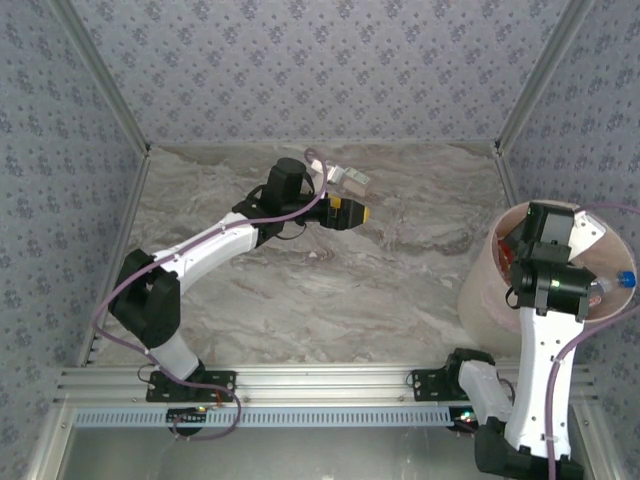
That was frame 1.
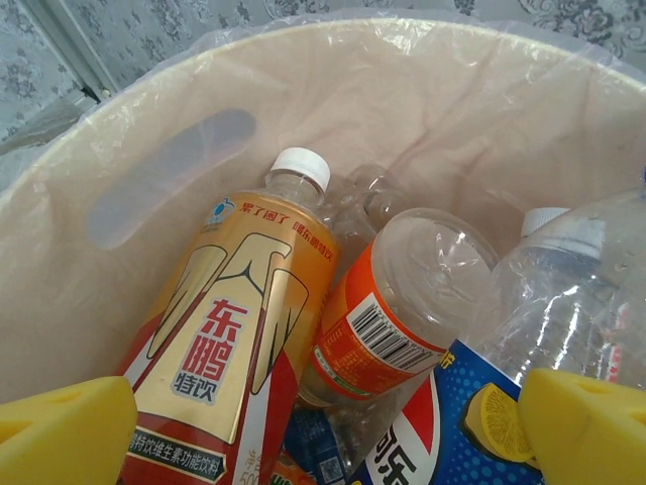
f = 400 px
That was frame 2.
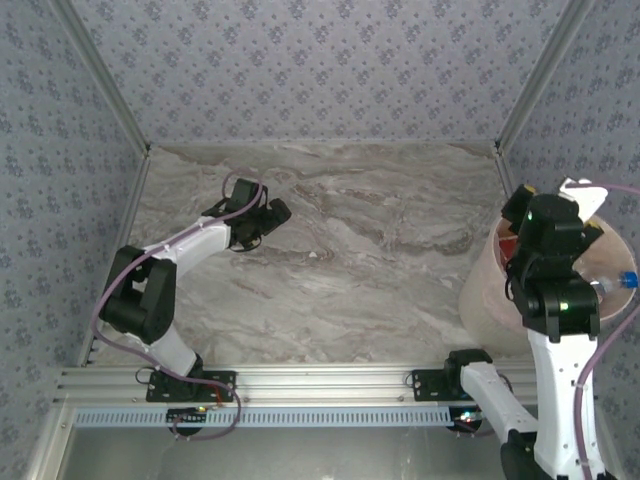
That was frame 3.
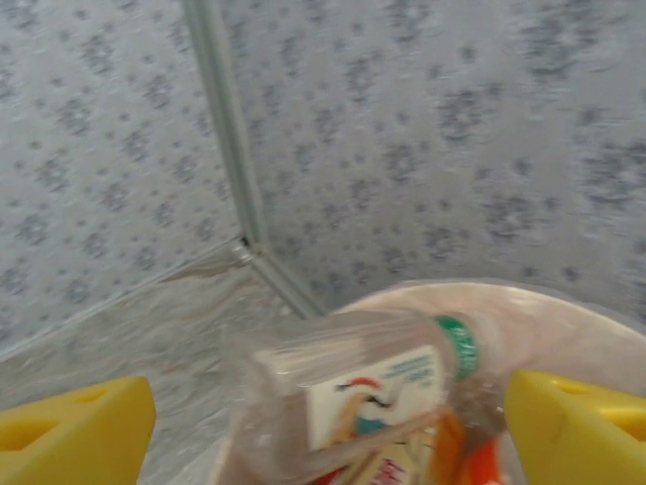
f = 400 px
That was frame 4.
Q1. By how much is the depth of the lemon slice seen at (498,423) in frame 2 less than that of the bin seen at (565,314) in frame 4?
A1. 130 mm

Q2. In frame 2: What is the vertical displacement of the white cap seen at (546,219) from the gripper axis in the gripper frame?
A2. up by 11 mm

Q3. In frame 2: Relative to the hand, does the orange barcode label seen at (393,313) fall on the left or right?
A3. right

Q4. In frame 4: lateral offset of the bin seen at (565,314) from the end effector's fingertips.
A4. right by 141 mm

